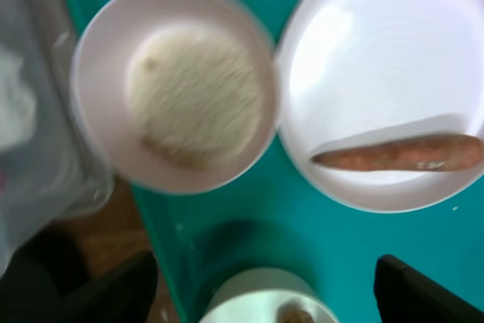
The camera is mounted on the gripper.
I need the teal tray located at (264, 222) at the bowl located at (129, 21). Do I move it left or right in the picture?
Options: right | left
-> left
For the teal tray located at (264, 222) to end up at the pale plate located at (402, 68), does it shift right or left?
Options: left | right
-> right
